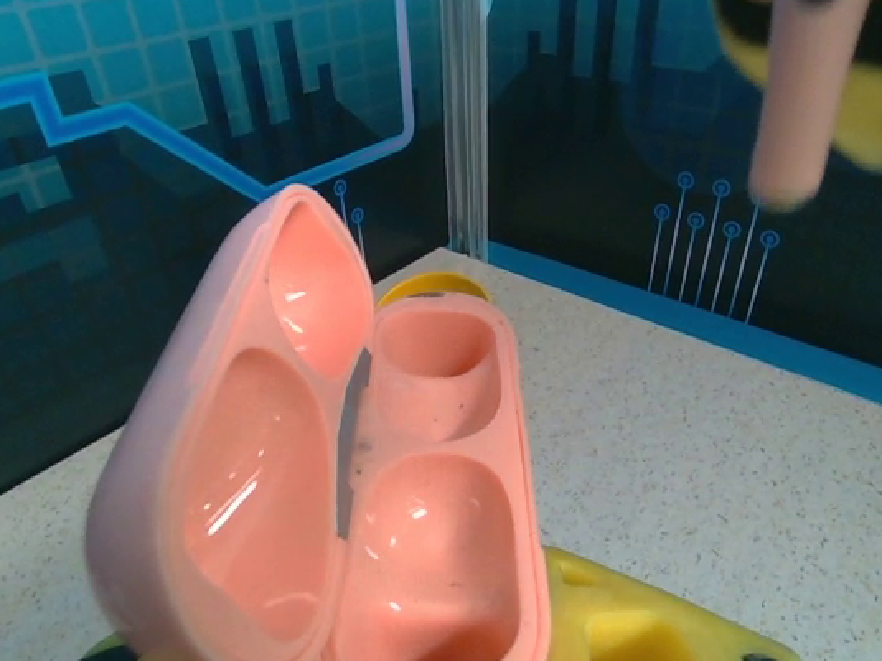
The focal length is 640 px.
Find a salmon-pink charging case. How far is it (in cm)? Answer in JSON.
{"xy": [223, 569], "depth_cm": 5.1}
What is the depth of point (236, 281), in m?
0.063
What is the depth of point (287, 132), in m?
0.618
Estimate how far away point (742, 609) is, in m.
0.403
